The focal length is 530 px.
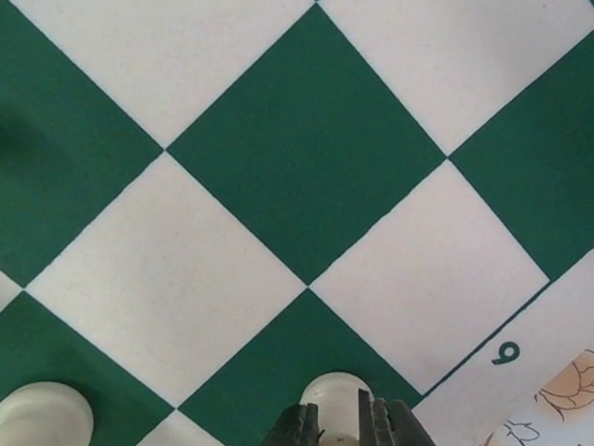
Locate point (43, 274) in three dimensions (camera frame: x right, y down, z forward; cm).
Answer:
(-4.6, 1.0, 10.1)

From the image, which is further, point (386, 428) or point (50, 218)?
point (50, 218)

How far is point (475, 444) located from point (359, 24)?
9.4cm

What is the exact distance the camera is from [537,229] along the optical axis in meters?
0.106

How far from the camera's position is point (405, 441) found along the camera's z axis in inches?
2.87

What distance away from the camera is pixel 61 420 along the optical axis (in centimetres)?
10.1

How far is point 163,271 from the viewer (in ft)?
0.336

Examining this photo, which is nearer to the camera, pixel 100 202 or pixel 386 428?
pixel 386 428

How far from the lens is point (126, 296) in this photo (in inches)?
4.05

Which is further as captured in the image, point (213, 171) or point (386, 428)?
point (213, 171)

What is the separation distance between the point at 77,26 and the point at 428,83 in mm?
61

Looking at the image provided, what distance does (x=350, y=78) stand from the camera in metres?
0.096

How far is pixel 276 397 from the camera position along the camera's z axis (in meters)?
0.110

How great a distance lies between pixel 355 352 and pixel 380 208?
0.031m

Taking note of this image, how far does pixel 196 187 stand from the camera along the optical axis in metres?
0.099

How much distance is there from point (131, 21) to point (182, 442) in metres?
0.082

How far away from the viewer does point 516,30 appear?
0.096 m

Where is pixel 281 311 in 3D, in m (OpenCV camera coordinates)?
(-0.003, 0.018, 0.106)

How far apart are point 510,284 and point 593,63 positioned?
0.046 meters

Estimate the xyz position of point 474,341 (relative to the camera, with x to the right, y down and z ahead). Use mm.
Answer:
(38, 26, 111)
